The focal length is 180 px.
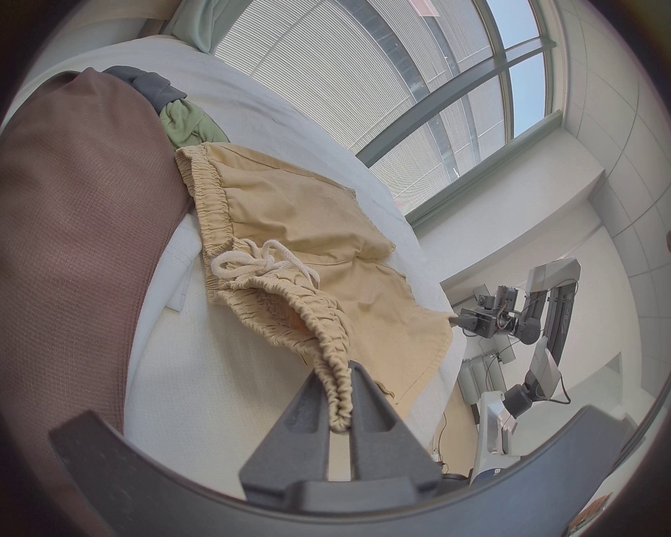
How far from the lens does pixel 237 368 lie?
0.12 meters

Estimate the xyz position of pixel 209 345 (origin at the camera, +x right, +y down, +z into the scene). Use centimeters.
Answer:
(-9.3, 5.7, 11.2)

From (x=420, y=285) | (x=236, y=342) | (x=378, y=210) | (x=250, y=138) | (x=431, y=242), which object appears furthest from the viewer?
(x=431, y=242)

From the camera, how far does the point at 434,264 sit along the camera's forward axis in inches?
75.00

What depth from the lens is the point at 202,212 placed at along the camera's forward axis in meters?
0.13

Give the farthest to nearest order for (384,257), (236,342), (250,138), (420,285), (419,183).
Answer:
(419,183), (420,285), (384,257), (250,138), (236,342)

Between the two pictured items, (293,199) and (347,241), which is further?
(347,241)

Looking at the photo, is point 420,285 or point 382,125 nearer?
point 420,285

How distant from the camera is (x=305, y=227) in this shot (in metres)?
0.23

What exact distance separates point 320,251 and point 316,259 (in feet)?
0.06

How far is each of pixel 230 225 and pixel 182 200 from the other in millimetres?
54

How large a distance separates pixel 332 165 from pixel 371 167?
1.03 metres

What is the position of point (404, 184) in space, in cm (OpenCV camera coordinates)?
(70.5, -86.8, 167.4)

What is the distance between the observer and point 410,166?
1490 millimetres

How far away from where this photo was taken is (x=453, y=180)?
5.467ft

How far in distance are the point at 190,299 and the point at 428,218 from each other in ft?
7.44

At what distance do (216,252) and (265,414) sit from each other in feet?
0.46

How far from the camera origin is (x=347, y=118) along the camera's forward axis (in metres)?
1.06

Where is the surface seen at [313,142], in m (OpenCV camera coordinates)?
(-0.078, -0.456, 0.567)

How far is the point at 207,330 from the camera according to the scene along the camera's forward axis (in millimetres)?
116

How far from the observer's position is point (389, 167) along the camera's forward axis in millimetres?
1455

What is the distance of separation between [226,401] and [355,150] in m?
1.65

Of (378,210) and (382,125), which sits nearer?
(378,210)
